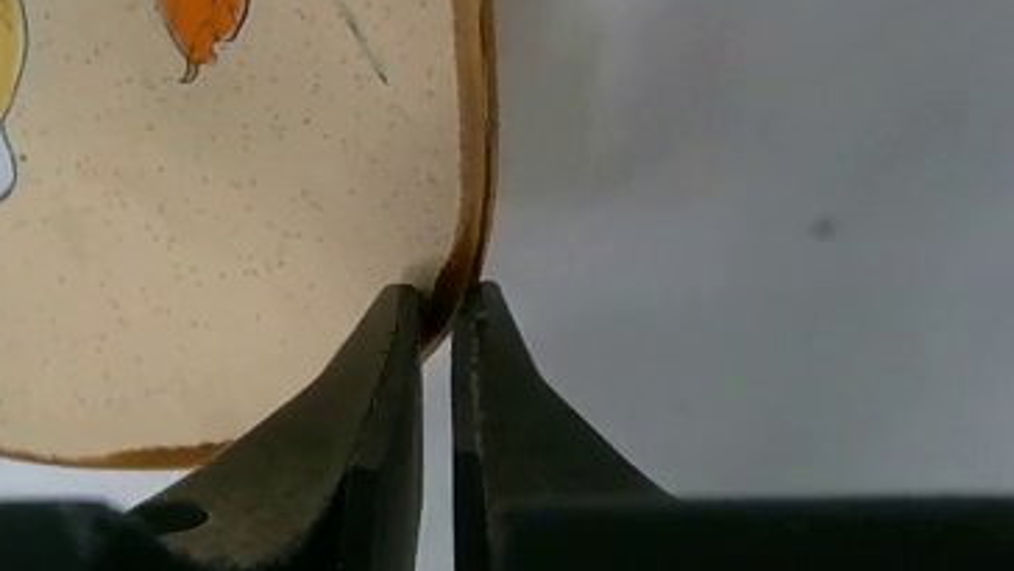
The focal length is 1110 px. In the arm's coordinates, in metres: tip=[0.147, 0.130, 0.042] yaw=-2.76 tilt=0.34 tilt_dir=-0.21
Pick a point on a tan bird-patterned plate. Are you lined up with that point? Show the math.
Tan bird-patterned plate: at (43, 57)
Going straight down, the gripper lands at: (494, 192)
Offset right in the image ≈ -0.060 m
Offset up in the image ≈ 0.026 m
Image right, in the arm's axes = (cos(yaw), sin(yaw)) = (cos(-2.76), sin(-2.76)) = (-0.928, -0.372)
Image up, in the arm's axes = (-sin(yaw), cos(yaw)) = (0.372, -0.928)
Move = offset right · image right + offset up · image up = -0.060 · (-0.928, -0.372) + 0.026 · (0.372, -0.928) = (0.065, -0.002) m
New position = tip + move = (0.147, 0.130) + (0.065, -0.002) = (0.212, 0.128) m
Distance to move = √(0.065² + (-0.002)²) = 0.065 m
Lined up (within 0.02 m)? 0.065 ≥ 0.02, so no
